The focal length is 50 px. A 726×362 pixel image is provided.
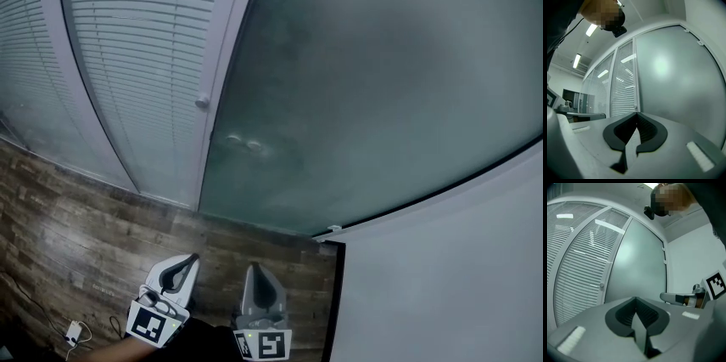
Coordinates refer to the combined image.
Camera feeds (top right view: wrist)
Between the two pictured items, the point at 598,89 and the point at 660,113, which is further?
the point at 598,89

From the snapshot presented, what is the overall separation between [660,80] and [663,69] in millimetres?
109

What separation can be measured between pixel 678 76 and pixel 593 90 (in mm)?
1510

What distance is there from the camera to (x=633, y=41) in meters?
0.664

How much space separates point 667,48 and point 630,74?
1.557 feet

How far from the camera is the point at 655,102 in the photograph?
1.268 ft

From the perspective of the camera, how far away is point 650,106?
396 mm

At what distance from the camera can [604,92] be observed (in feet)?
2.469

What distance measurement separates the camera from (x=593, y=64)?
162.1 cm

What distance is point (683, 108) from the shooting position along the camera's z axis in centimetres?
27.6

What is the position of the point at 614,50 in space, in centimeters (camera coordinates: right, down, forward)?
(-44.6, -78.8, 89.4)

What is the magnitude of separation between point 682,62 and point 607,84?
3.087ft

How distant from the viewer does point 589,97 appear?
1105 millimetres

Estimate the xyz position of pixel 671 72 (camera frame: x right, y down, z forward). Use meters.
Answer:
(0.280, -0.135, 0.361)

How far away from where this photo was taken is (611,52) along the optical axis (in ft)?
3.120

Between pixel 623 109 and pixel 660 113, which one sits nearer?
pixel 660 113

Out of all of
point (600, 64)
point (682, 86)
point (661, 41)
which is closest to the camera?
point (682, 86)

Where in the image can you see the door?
(680, 76)
